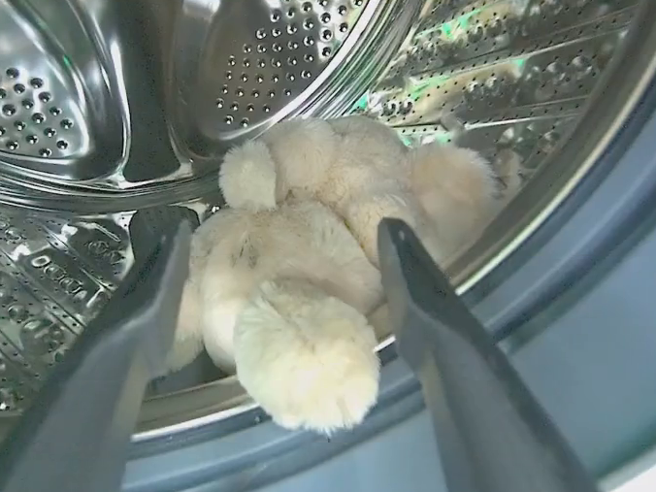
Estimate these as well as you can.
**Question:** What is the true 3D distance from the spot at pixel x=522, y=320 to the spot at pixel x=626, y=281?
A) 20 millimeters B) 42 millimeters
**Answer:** B) 42 millimeters

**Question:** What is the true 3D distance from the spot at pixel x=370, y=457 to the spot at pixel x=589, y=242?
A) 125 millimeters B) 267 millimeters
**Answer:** A) 125 millimeters

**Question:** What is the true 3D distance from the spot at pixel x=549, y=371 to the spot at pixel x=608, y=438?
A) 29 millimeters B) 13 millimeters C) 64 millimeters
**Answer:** A) 29 millimeters

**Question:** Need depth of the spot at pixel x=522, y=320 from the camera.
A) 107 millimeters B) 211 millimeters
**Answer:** B) 211 millimeters

